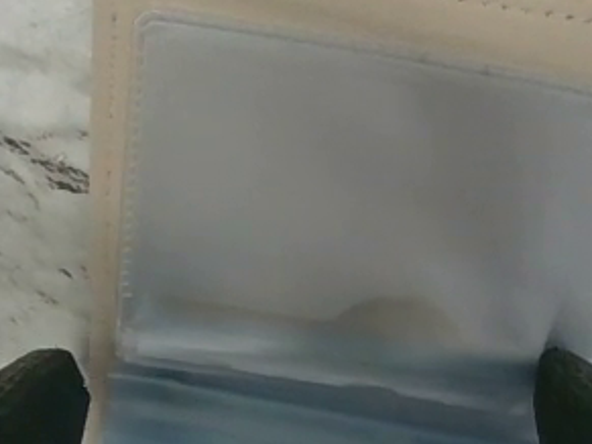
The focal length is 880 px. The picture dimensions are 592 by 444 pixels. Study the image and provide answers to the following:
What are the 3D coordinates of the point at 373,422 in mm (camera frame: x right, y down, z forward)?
(14, 35, 154)

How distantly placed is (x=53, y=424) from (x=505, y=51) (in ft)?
0.287

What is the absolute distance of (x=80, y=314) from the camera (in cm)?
15.3

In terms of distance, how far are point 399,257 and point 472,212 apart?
0.014 metres

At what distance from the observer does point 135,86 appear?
0.446 ft

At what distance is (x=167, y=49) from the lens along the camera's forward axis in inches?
5.25

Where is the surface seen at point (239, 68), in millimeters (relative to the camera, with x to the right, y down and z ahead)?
(-8, -23, 134)

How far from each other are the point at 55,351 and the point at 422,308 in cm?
6.0

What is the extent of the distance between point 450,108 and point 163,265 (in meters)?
0.053

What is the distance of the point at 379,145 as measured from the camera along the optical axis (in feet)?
0.450

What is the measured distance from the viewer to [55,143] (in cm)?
14.1

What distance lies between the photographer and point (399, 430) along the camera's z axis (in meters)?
0.154

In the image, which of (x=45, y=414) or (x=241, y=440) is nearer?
(x=45, y=414)

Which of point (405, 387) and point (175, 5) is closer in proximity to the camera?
point (175, 5)

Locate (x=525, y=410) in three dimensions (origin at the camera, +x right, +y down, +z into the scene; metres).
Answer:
(0.040, 0.033, 0.150)

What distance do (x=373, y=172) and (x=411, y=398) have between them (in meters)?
0.041

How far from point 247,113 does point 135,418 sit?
0.196 ft

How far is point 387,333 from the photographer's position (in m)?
0.148

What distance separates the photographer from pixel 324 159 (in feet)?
0.456

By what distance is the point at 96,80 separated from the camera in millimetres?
136
